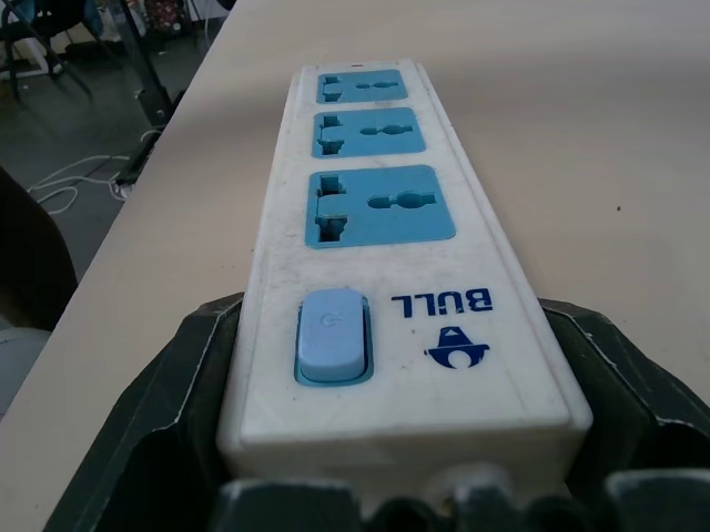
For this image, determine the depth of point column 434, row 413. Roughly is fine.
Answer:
6 centimeters
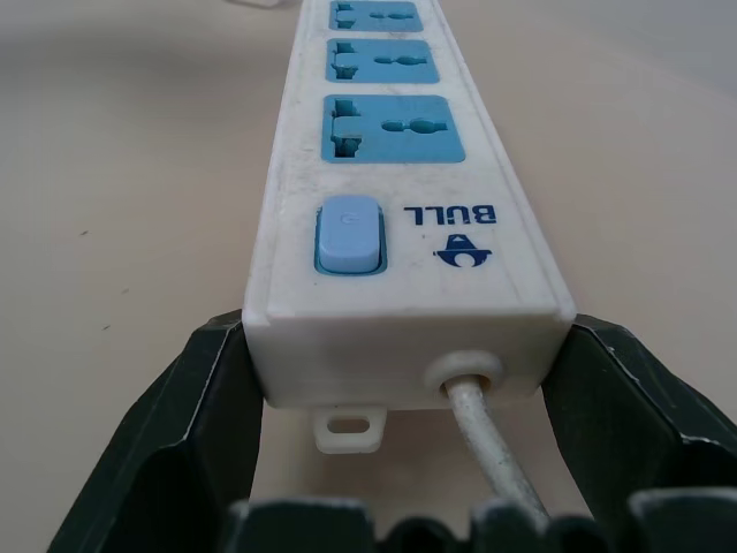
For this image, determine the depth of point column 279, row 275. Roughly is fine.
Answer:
8 centimeters
